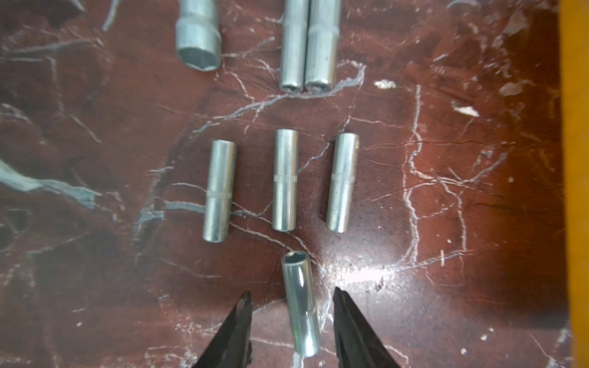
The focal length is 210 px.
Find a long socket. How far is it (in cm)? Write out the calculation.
Position in the image: (221, 166)
Opposite edges: (214, 242), (225, 140)
Size in pixels = sqrt((225 - 214)^2 + (242 - 140)^2) = 103 px
Real size ≈ 4.5 cm
Distance = focal length * real size / size in pixels = 210 * 4.5 / 103 = 9.2 cm
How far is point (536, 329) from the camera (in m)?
0.13
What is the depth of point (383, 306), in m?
0.12
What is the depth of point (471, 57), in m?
0.11
